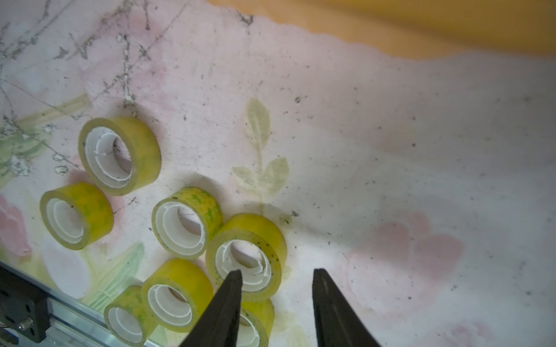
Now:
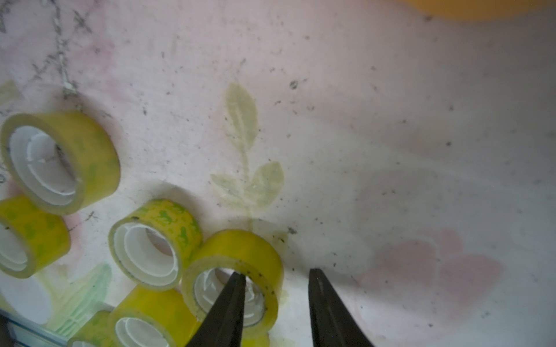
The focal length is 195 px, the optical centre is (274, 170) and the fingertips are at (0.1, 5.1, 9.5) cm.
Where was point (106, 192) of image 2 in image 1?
[150, 179]
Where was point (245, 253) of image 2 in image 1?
[256, 228]
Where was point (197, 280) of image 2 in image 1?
[217, 252]
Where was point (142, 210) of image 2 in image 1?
[178, 193]
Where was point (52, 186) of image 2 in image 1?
[110, 174]
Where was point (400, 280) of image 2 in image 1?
[383, 256]
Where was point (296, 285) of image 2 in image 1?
[298, 261]
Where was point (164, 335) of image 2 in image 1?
[188, 300]
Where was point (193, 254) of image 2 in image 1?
[215, 231]
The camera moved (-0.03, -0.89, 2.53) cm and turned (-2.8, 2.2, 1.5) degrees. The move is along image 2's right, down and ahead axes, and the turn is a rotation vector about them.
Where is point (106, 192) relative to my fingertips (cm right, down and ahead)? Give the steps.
In image 1: (150, 179)
Lens distortion: small
Corrected for the turn = (150, 179) rotated by (2.8, -2.2, -1.5) degrees = (140, 173)
Parallax in x = 140 − 106 = 34 px
Pixels from centre = 140 − 274 = -134 px
Depth = (focal length × move right − pixels from centre × move ahead) / parallax = (195 × (-0.03) − (-134) × 2.53) / 34 = (-5.85 − (-339.02)) / 34 = 333.17 / 34 = 9.8 cm
Right of the camera = (x − centre x) × depth / focal length = (106 − 274) × 9.8 / 195 = -8.4 cm
Down from the camera = (y − centre y) × depth / focal length = (192 − 170) × 9.8 / 195 = 1.1 cm
From the fingertips = (right, down, depth) − fingertips = (-8.4, 1.1, 9.8) − (0.1, 5.1, 9.5) = (-8.5, -4.0, 0.3) cm
Between the fingers? no
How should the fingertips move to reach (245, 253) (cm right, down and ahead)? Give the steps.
In image 1: (256, 228)
Lens distortion: small
Corrected for the turn = (256, 228) rotated by (2.8, -2.2, -1.5) degrees = (250, 219)
Parallax in y = 219 − 253 = -34 px
Pixels from centre = 219 − 170 = 49 px
Depth = (focal length × move down − pixels from centre × move ahead) / parallax = (195 × (-0.89) − 49 × 2.53) / (-34) = (-173.55 − 123.97) / (-34) = -297.52 / (-34) = 8.8 cm
Right of the camera ≈ -1.3 cm
Down from the camera ≈ 3.5 cm
From the fingertips = (right, down, depth) − fingertips = (-1.3, 3.5, 8.8) − (0.1, 5.1, 9.5) = (-1.4, -1.6, -0.7) cm
Between the fingers? maybe
